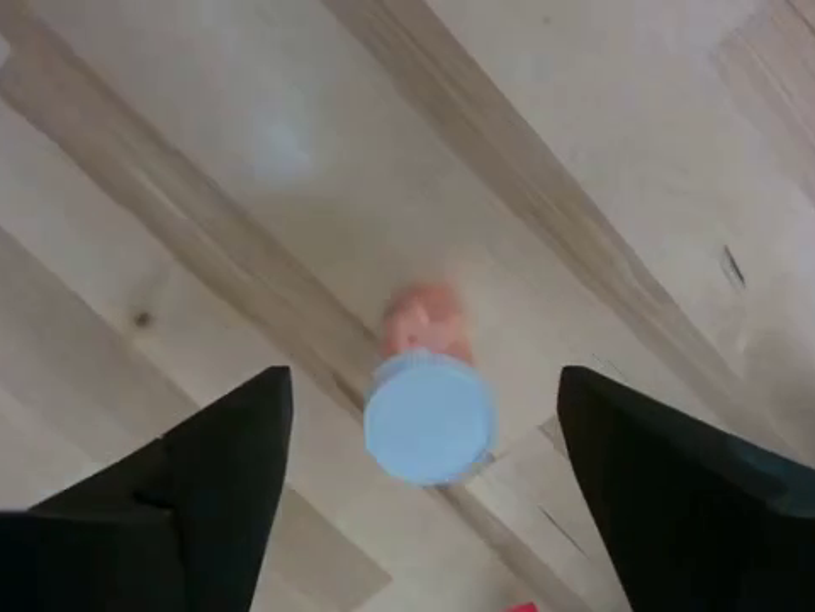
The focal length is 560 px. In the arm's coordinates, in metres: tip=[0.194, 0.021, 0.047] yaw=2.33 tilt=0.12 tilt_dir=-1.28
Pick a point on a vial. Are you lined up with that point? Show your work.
Vial: at (428, 408)
Going straight down, the gripper lands at: (440, 398)
Error right in the image ~ -0.003 m
Error up in the image ~ -0.002 m
Image right, in the arm's axes = (cos(yaw), sin(yaw)) = (cos(2.33), sin(2.33)) = (-0.688, 0.725)
Image up, in the arm's axes = (-sin(yaw), cos(yaw)) = (-0.725, -0.688)
Move = error right * image right + error up * image up = -0.003 * (-0.688, 0.725) + (-0.002) * (-0.725, -0.688) = (0.004, -0.001) m
Goal = tip + move = (0.194, 0.021) + (0.004, -0.001) = (0.198, 0.020) m
Length of the move = sqrt(0.004**2 + (-0.001)**2) = 0.004 m
Lined up (within 0.02 m)? 0.004 < 0.02, so yes
